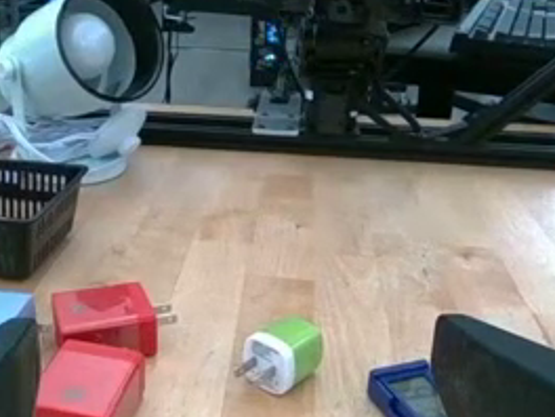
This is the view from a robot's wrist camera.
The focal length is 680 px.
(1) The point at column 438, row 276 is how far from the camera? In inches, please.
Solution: Somewhere near 19.8 inches.
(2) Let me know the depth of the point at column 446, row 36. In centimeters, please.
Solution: Around 99.9 centimeters.
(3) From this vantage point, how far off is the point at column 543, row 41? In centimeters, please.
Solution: Estimated at 90.2 centimeters.
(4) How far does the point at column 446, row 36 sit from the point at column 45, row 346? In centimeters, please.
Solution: About 78.3 centimeters, straight-line.
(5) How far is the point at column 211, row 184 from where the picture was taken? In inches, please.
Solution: That's 25.4 inches.
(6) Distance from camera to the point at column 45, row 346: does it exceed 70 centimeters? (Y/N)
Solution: N.
